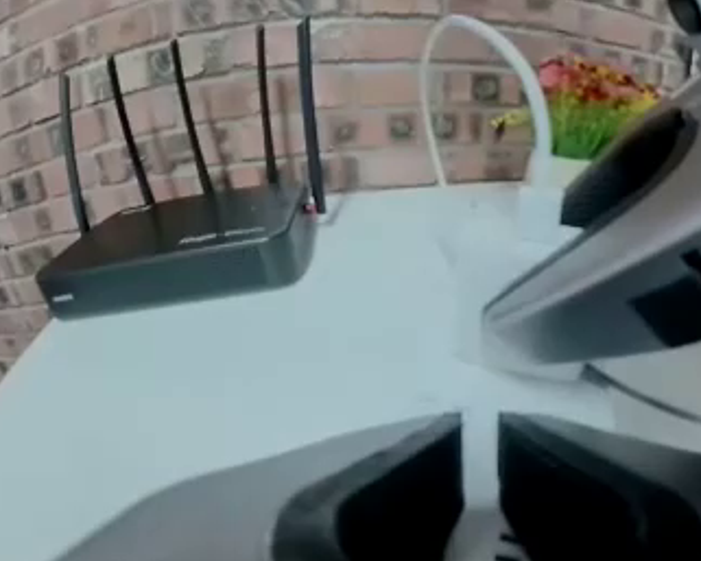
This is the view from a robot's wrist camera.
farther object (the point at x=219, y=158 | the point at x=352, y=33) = the point at x=219, y=158
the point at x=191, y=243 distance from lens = 10.4 inches
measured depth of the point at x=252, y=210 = 12.3 inches
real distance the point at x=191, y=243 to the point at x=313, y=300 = 4.2 inches
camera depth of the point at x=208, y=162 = 18.2 inches
